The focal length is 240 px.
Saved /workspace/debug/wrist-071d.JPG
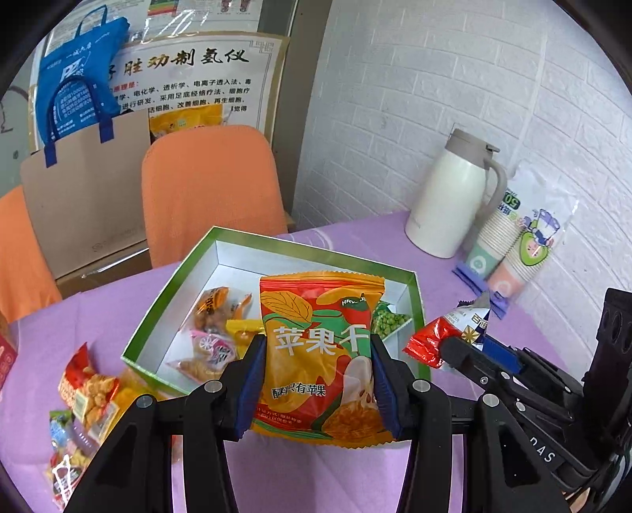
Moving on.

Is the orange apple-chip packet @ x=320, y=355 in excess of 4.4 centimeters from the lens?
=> Yep.
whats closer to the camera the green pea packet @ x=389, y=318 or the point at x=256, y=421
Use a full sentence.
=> Checking the green pea packet @ x=389, y=318 against the point at x=256, y=421, the one with less depth is the point at x=256, y=421.
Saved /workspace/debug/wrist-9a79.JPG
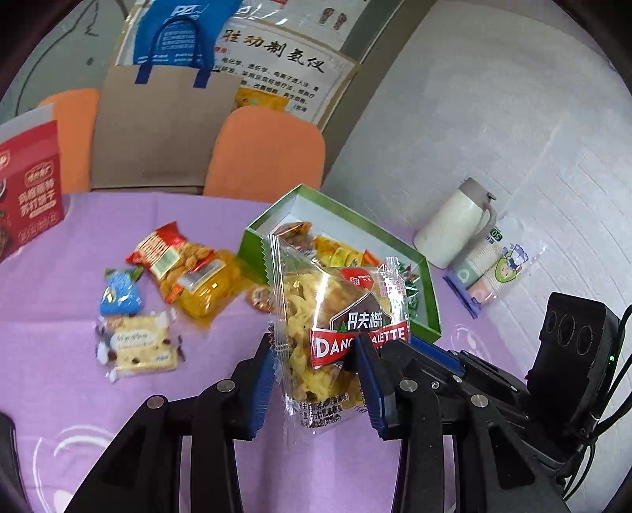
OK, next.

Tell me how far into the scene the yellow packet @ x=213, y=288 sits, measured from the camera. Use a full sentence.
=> Measured from the camera, the yellow packet @ x=213, y=288 is 22.9 centimeters away.
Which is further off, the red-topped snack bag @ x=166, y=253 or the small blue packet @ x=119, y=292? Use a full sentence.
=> Of the red-topped snack bag @ x=166, y=253 and the small blue packet @ x=119, y=292, the more remote from the camera is the red-topped snack bag.
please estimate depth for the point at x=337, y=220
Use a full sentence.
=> From the lens, the point at x=337, y=220 is about 44.6 centimeters away.
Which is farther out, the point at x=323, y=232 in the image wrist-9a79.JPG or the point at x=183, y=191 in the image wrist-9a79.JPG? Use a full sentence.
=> For the point at x=323, y=232 in the image wrist-9a79.JPG versus the point at x=183, y=191 in the image wrist-9a79.JPG, the deeper object is the point at x=183, y=191 in the image wrist-9a79.JPG.
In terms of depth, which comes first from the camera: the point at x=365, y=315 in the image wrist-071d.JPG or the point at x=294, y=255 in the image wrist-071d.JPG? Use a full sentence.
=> For the point at x=365, y=315 in the image wrist-071d.JPG versus the point at x=294, y=255 in the image wrist-071d.JPG, closer to the camera is the point at x=365, y=315 in the image wrist-071d.JPG.
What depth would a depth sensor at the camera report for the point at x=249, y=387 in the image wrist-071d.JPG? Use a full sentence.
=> Relative to the camera, the point at x=249, y=387 in the image wrist-071d.JPG sits at a depth of 8.3 centimeters.
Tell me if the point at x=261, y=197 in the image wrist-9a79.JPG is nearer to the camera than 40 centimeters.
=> Nope.
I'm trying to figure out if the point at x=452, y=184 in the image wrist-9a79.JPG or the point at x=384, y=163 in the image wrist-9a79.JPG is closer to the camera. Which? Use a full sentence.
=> Comparing how far the point at x=452, y=184 in the image wrist-9a79.JPG and the point at x=384, y=163 in the image wrist-9a79.JPG are from the camera, the nearer is the point at x=452, y=184 in the image wrist-9a79.JPG.
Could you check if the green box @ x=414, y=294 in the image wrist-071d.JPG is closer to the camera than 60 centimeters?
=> Yep.
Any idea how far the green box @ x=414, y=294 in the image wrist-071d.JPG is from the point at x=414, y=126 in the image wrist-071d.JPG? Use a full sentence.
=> The green box @ x=414, y=294 in the image wrist-071d.JPG and the point at x=414, y=126 in the image wrist-071d.JPG are 46.7 centimeters apart.
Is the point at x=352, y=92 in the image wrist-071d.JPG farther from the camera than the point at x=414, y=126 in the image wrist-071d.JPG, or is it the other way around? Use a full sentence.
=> Between the point at x=352, y=92 in the image wrist-071d.JPG and the point at x=414, y=126 in the image wrist-071d.JPG, the greater distance from the camera belongs to the point at x=352, y=92 in the image wrist-071d.JPG.
